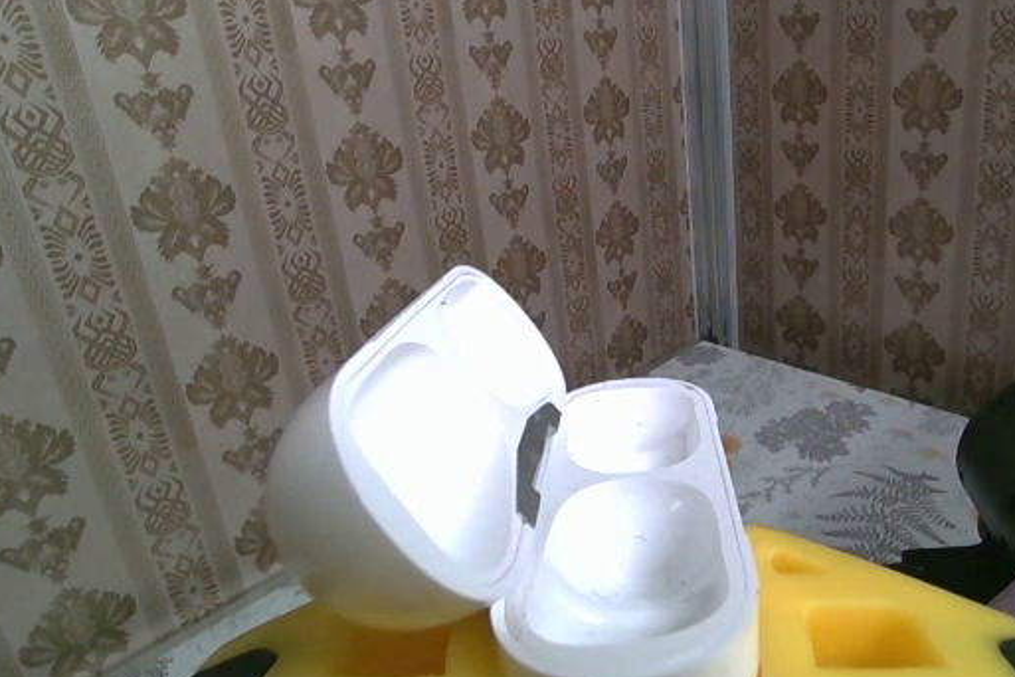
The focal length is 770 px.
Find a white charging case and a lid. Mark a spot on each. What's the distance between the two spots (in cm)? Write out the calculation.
White charging case: at (428, 499), depth: about 5.7 cm
Lid: at (442, 406), depth: about 6.9 cm
Gap in the image plane: about 0.5 cm
Depth gap = 6.9 - 5.7 = 1.2 cm
Total distance = sqrt(gap in the image plane^2 + depth gap^2) = sqrt(0.5^2 + 1.2^2) = 1.3 cm
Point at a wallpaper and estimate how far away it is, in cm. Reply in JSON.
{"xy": [319, 54], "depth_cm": 58.9}
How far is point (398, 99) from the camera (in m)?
0.643
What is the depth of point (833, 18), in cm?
78.2
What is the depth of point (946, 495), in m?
0.636
